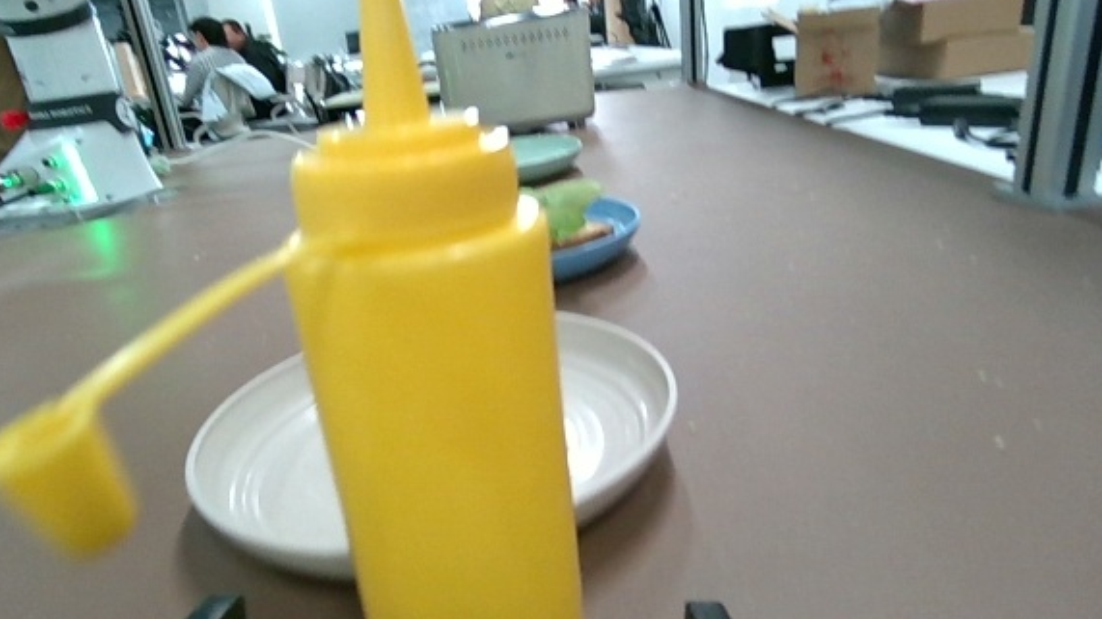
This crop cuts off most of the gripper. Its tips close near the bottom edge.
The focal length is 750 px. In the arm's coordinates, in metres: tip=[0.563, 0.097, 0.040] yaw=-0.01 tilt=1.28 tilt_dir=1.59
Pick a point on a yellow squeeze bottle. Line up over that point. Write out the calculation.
Yellow squeeze bottle: at (440, 457)
Spot straight below the gripper: (472, 616)
Error right in the picture ≈ 0.004 m
Error up in the picture ≈ -0.017 m (measured parallel to the ground, though from here the point appears above the landing spot)
Picture right, in the arm's axes = (cos(yaw), sin(yaw)) = (cos(-0.01), sin(-0.01)) = (1.000, -0.010)
Picture up, in the arm's axes = (-sin(yaw), cos(yaw)) = (0.010, 1.000)
Move = error right × picture right + error up × picture up = 0.004 × (1.000, -0.010) + (-0.017) × (0.010, 1.000) = (0.004, -0.017) m
New position = tip + move = (0.563, 0.097) + (0.004, -0.017) = (0.567, 0.080) m
Distance to move = √(0.004² + (-0.017)²) = 0.017 m
Lined up already (within 0.02 m)? 0.017 < 0.02, so yes
